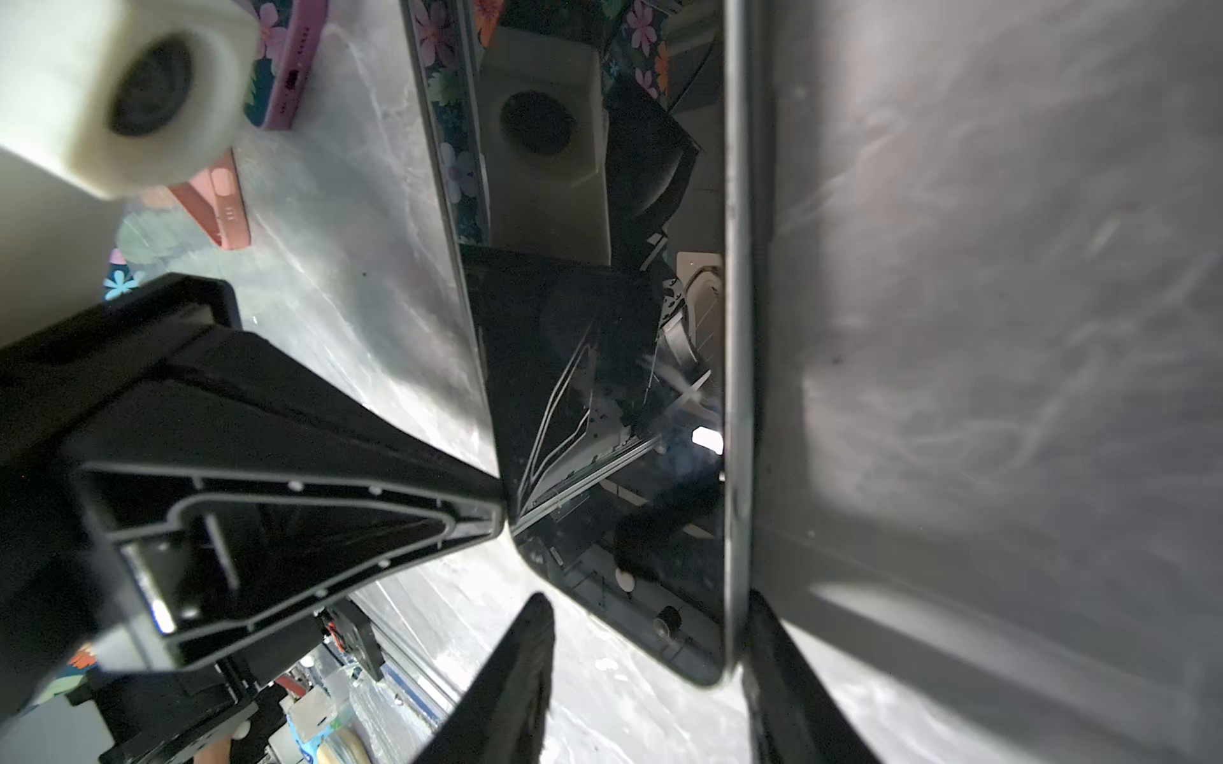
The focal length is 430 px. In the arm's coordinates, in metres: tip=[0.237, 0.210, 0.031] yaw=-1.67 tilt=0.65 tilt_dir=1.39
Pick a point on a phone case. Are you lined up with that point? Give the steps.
Phone case: pixel (282, 54)
Going straight down, the gripper lands at: (646, 595)
Error right in the picture ≈ -0.128 m
Error up in the picture ≈ 0.111 m
Picture right, in the arm's axes = (cos(yaw), sin(yaw)) = (cos(-1.67), sin(-1.67)) = (-0.099, -0.995)
Picture up, in the arm's axes = (-sin(yaw), cos(yaw)) = (0.995, -0.099)
Move = error right × picture right + error up × picture up = -0.128 × (-0.099, -0.995) + 0.111 × (0.995, -0.099) = (0.123, 0.116) m
New position = tip + move = (0.237, 0.210) + (0.123, 0.116) = (0.360, 0.326) m
Distance to move = √(0.123² + 0.116²) = 0.169 m
Lined up (within 0.02 m)? 0.169 ≥ 0.02, so no
